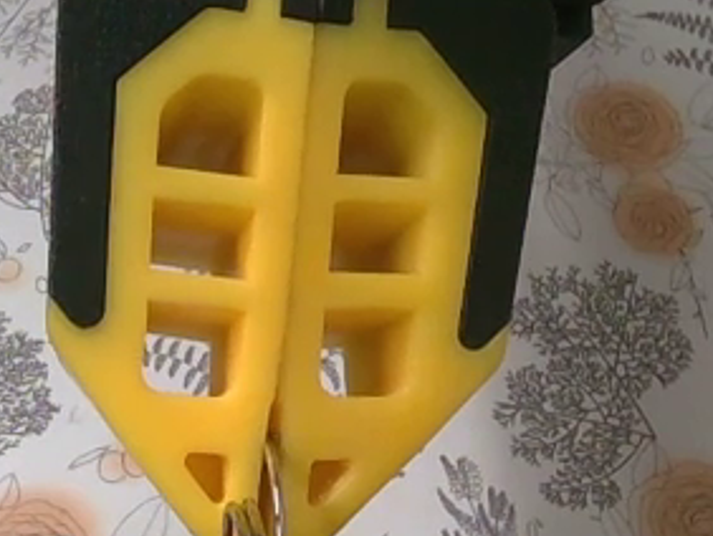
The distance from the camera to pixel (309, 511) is 0.11 metres.
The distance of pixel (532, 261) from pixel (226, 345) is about 0.24 metres.
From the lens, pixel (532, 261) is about 0.33 metres away.
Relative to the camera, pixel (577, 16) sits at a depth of 0.15 metres.
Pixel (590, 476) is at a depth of 0.30 metres.
